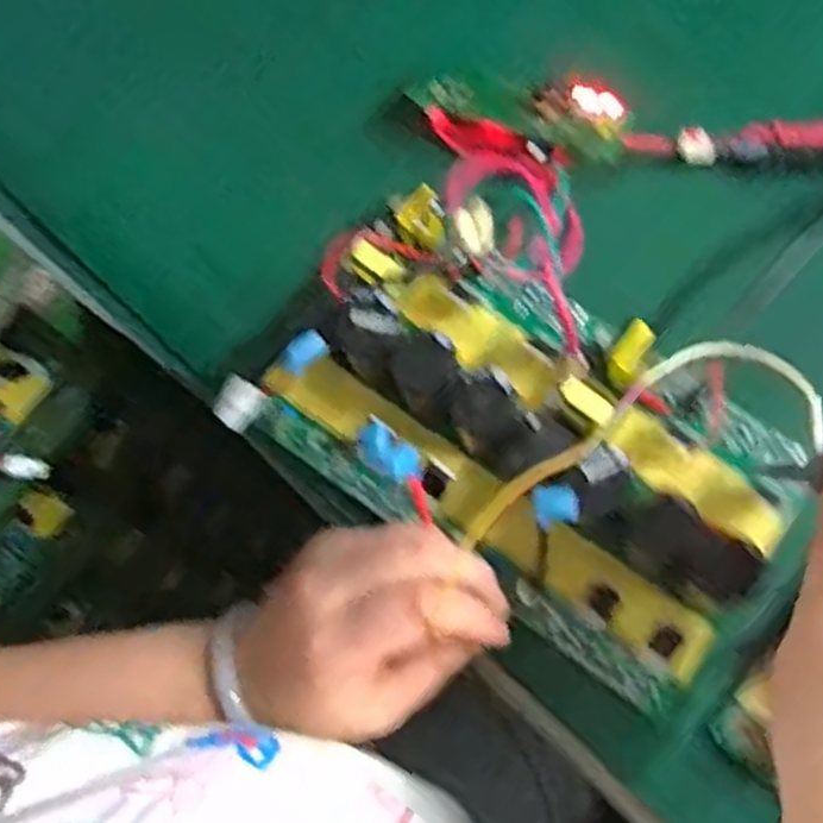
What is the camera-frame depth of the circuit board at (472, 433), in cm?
40.7
